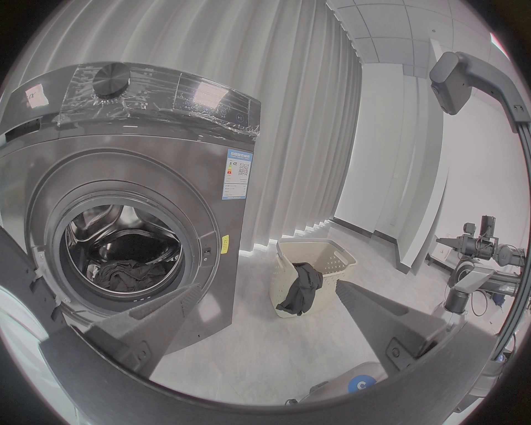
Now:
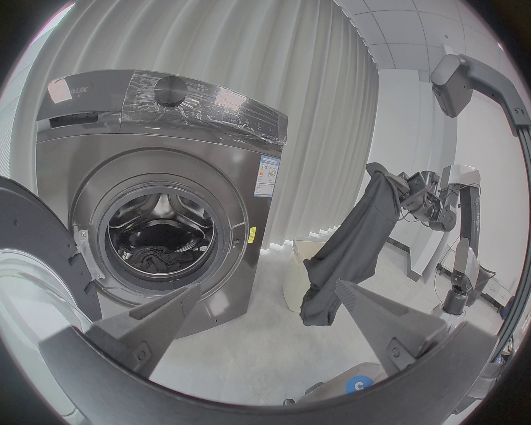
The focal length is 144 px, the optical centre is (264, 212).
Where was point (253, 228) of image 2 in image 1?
[225, 237]
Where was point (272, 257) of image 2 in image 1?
[257, 258]
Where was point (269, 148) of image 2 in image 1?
[238, 140]
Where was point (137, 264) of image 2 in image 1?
[104, 283]
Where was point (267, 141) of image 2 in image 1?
[234, 131]
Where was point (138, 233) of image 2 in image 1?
[108, 245]
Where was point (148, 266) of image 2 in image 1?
[117, 284]
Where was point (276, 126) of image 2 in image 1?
[246, 113]
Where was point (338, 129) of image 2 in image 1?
[320, 123]
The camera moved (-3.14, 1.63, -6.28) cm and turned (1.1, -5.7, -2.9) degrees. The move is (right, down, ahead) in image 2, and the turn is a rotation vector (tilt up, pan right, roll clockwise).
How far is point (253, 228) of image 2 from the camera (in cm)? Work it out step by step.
In image 1: (225, 237)
Lens distortion: small
Corrected for the turn = (225, 237) rotated by (-1.1, 5.7, 2.9) degrees = (239, 238)
Shift in x = 239 - 253 = -14 px
Pixels from centre = 239 - 264 = -25 px
Depth = (focal length * move right - pixels from centre * move ahead) / shift = (144 * (-3.14) - (-25) * (-6.28)) / (-14) = (-452.16 - 157) / (-14) = -609.16 / (-14) = 43.5 cm
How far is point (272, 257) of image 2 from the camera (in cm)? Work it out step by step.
In image 1: (257, 258)
Lens distortion: small
Corrected for the turn = (257, 258) rotated by (-1.1, 5.7, 2.9) degrees = (269, 261)
Shift in y = 261 - 257 = 4 px, too small to triangulate
Depth ≈ 113.6 cm
